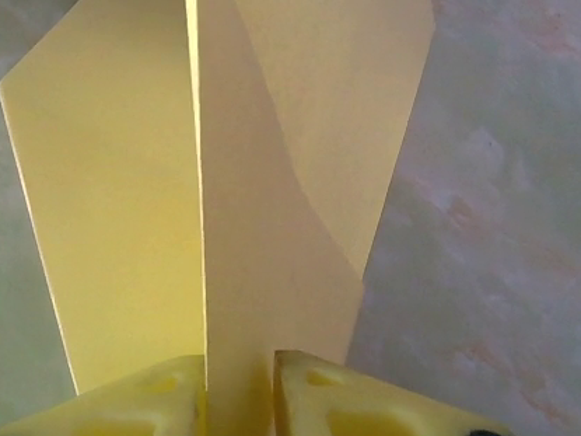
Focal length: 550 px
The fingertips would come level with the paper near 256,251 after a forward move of 1.0 centimetres.
